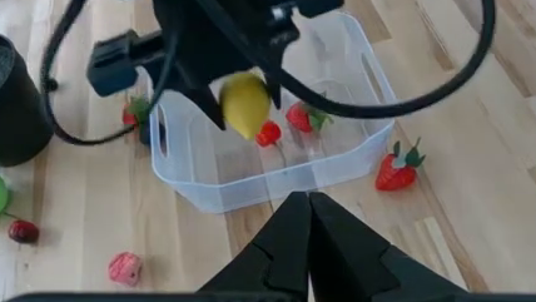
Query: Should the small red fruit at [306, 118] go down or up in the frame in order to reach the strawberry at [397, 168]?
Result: down
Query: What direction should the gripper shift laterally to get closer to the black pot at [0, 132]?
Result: left
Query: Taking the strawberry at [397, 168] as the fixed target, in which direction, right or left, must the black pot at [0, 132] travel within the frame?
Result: right
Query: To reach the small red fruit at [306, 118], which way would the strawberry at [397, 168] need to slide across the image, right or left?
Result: left
